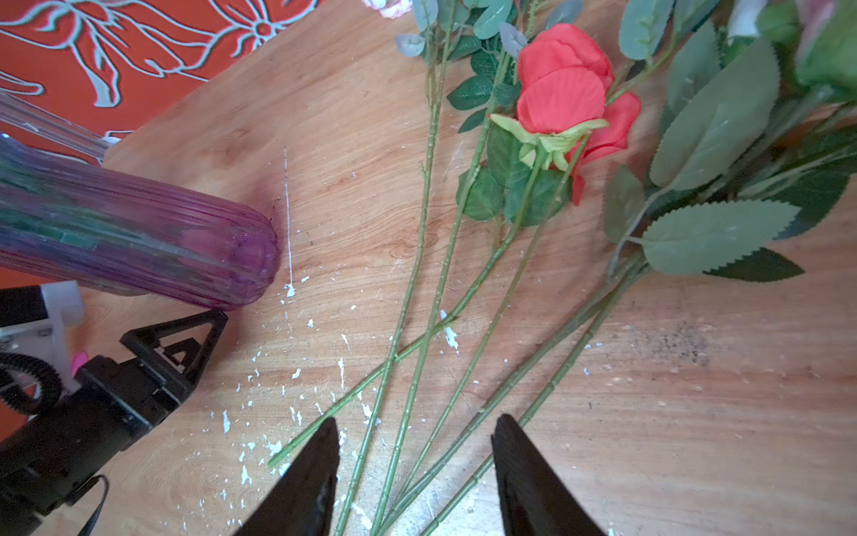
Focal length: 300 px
Suppose an object were set at the exact midpoint of the purple vase and the red rose @ <563, 65>. Would it show up right of the purple vase in the image?
yes
Scanning the image from right to left, would you reach the red rose @ <563, 65> before or after the gripper?
before
Which side of the image, left or right, is nearer to the purple vase?
left
